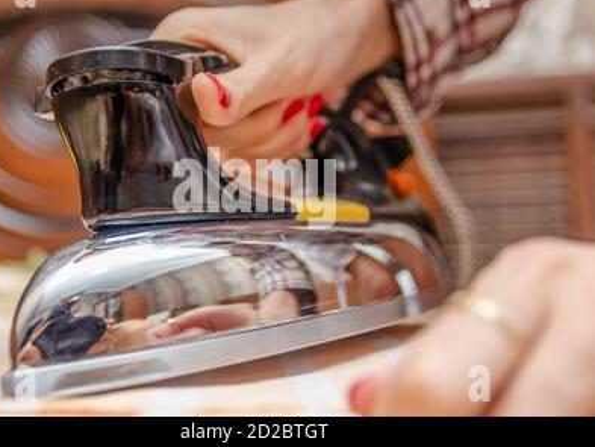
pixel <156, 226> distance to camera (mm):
570
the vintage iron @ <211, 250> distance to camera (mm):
562
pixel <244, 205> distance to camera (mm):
605
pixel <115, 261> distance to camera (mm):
539
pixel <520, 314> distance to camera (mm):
406
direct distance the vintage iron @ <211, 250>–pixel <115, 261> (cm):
5.0
